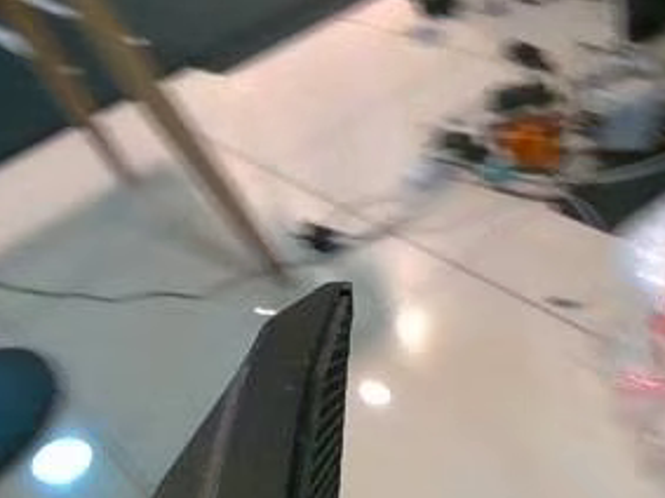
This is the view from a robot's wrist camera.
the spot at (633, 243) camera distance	1.04 meters
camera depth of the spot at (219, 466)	0.08 meters
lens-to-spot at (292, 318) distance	0.11 meters
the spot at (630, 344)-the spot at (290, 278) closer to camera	the spot at (630, 344)
